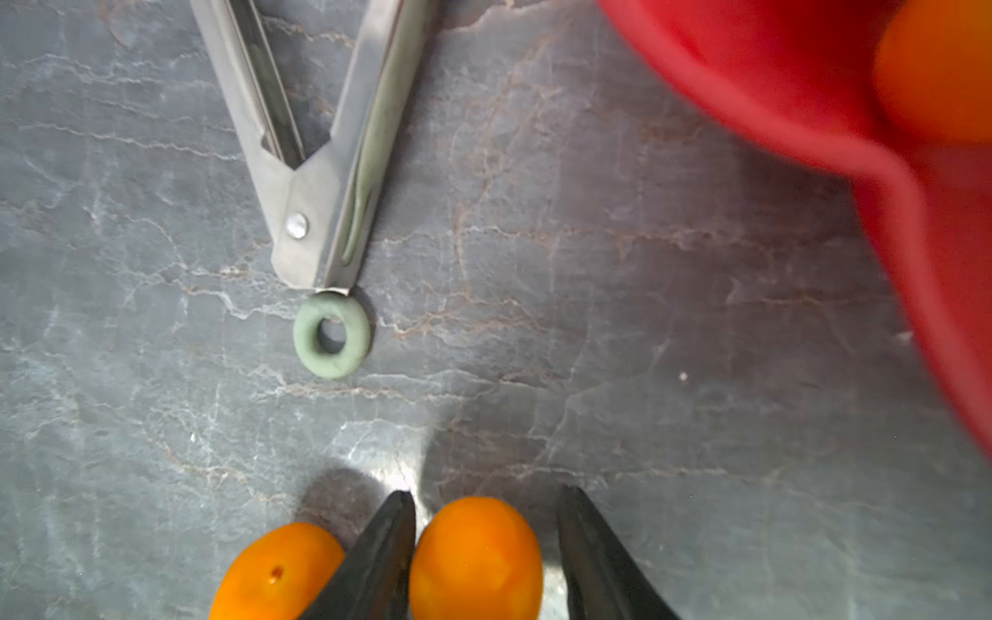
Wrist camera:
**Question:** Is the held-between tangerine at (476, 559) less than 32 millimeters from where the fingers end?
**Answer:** yep

